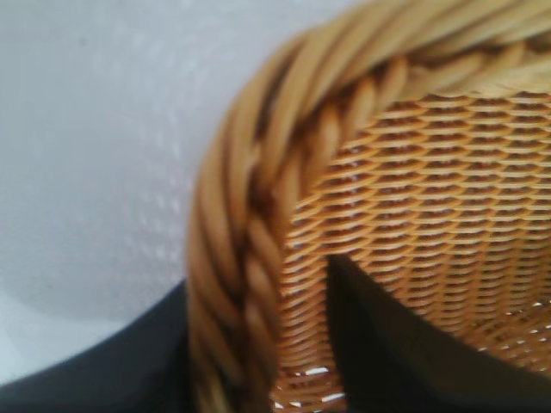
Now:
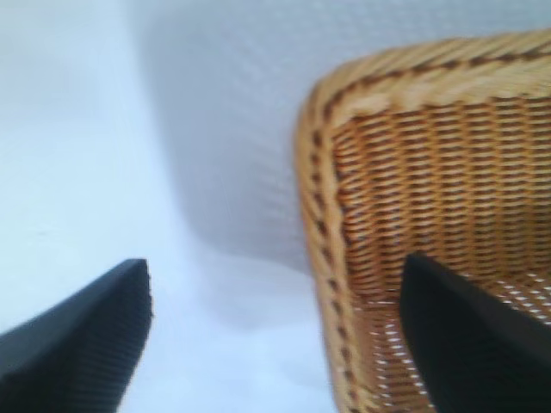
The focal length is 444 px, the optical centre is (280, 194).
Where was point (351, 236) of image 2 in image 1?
[285, 290]
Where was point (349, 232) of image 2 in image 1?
[284, 285]
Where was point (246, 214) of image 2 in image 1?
[109, 249]
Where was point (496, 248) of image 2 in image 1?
[470, 294]
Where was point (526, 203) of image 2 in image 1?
[517, 238]
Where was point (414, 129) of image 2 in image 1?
[400, 131]
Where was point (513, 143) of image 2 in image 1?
[523, 159]
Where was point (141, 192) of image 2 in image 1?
out of view
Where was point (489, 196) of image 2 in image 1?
[478, 230]
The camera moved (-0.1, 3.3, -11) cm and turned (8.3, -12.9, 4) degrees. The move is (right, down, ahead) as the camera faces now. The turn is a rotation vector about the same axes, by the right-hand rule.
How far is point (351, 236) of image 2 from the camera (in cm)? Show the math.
Same point in image 1: (285, 290)
Lens distortion: small
Corrected for the turn = (285, 290) rotated by (-8.3, 12.9, -4) degrees = (399, 360)
Shift in y = 360 - 236 = 124 px
Pixels from centre = 360 - 194 = 166 px
Depth = (focal length × move down - pixels from centre × move ahead) / shift = (444 × 3.3 - 166 × (-11)) / 124 = (1465.2 - (-1826)) / 124 = 3291.2 / 124 = 26.5 cm
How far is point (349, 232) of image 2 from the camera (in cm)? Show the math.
Same point in image 1: (284, 285)
Lens distortion: small
Corrected for the turn = (284, 285) rotated by (-8.3, 12.9, -4) degrees = (398, 355)
Shift in y = 355 - 232 = 123 px
Pixels from centre = 355 - 194 = 161 px
Depth = (focal length × move down - pixels from centre × move ahead) / shift = (444 × 3.3 - 161 × (-11)) / 123 = (1465.2 - (-1771)) / 123 = 3236.2 / 123 = 26.3 cm
